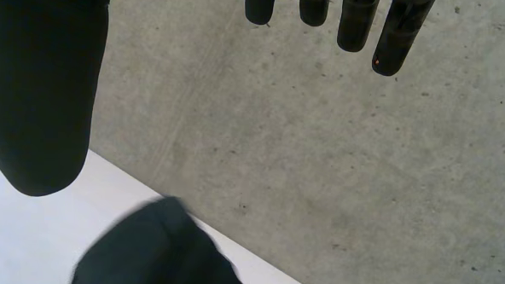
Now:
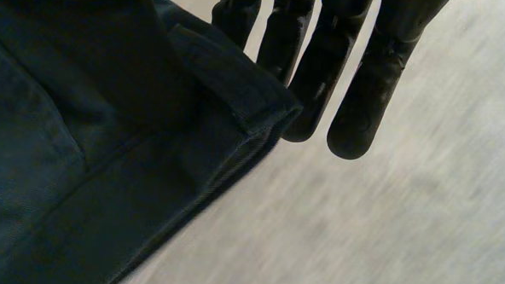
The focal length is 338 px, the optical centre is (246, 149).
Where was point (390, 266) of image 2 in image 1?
[382, 90]
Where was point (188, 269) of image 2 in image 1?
[205, 129]
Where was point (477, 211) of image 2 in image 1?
[458, 25]
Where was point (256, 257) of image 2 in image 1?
[264, 106]
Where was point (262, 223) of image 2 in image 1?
[264, 75]
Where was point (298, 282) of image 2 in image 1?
[303, 120]
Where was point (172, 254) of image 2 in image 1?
[188, 119]
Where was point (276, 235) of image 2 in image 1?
[279, 83]
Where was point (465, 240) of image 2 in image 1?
[447, 54]
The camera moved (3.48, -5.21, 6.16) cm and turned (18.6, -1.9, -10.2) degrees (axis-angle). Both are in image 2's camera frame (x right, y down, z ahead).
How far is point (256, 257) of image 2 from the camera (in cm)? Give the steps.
In image 1: (264, 106)
Lens distortion: small
Without the rotation = (264, 106) rotated by (-18.6, 1.9, 10.2) degrees = (273, 221)
Parallax in y = 221 - 257 = -36 px
Pixels from centre = 221 - 149 = 72 px
Depth = (focal length * move down - pixels from centre * move ahead) / parallax = (338 * (-5.21) - 72 * 6.16) / (-36) = (-1760.98 - 443.52) / (-36) = -2204.5 / (-36) = 61.2 cm
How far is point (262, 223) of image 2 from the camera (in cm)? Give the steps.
In image 1: (264, 75)
Lens distortion: small
Without the rotation = (264, 75) rotated by (-18.6, 1.9, 10.2) degrees = (278, 191)
Parallax in y = 191 - 223 = -32 px
Pixels from centre = 191 - 149 = 42 px
Depth = (focal length * move down - pixels from centre * move ahead) / parallax = (338 * (-5.21) - 42 * 6.16) / (-32) = (-1760.98 - 258.72) / (-32) = -2019.7 / (-32) = 63.1 cm
